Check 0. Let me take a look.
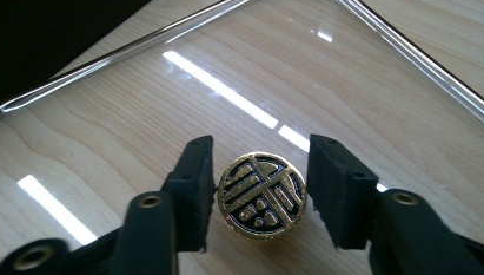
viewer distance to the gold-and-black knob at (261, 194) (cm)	8.7
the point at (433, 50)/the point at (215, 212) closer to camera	point at (215, 212)
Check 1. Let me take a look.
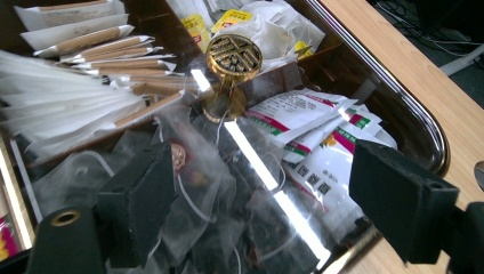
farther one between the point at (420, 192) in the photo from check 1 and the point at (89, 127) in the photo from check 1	point at (89, 127) in the photo from check 1
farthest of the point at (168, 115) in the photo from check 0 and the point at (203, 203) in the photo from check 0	point at (168, 115) in the photo from check 0
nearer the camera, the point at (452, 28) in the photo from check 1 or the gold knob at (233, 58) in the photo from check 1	gold knob at (233, 58) in the photo from check 1
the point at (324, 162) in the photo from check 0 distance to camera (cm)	8.3
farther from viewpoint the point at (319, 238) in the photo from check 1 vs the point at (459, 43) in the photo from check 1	point at (459, 43) in the photo from check 1
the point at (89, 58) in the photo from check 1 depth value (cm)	17.4
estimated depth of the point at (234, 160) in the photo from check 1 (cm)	14.5
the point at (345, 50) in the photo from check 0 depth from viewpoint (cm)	16.0
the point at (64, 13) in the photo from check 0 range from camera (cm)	14.5
